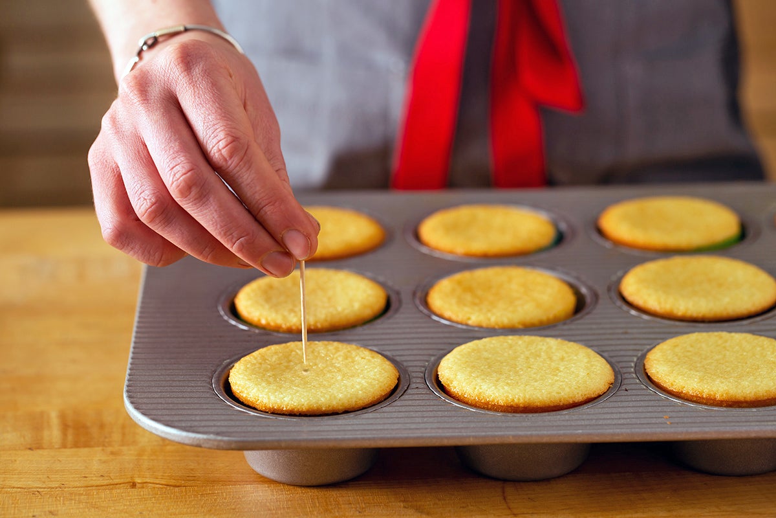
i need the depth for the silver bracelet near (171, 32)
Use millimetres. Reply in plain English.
Looks like 603 mm.
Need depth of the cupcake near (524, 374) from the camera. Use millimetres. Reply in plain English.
It's roughly 562 mm from the lens.
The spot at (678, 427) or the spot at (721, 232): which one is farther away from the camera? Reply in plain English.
The spot at (721, 232) lies farther out.
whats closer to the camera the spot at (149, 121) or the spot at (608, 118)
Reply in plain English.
The spot at (149, 121) is nearer.
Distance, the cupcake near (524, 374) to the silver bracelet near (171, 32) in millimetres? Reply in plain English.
~224 mm
